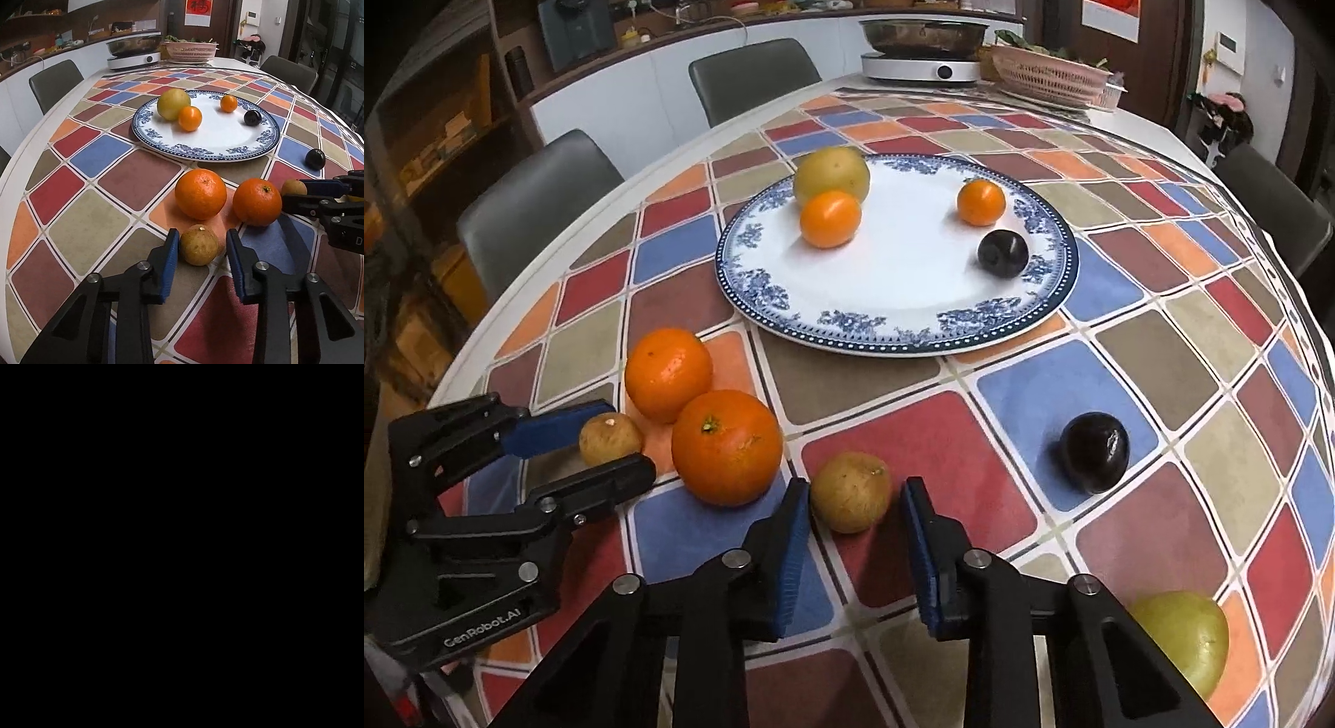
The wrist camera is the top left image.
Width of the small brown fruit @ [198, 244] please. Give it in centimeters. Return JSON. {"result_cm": 2.7}
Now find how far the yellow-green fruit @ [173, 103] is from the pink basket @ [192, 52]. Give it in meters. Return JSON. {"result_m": 0.555}
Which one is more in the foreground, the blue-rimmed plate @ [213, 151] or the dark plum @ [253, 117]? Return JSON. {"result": "blue-rimmed plate"}
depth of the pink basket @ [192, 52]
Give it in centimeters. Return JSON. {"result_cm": 54.1}
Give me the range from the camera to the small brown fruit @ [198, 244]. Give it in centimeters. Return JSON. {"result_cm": 10.3}
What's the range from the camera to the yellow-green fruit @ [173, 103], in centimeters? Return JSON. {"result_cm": 20.8}
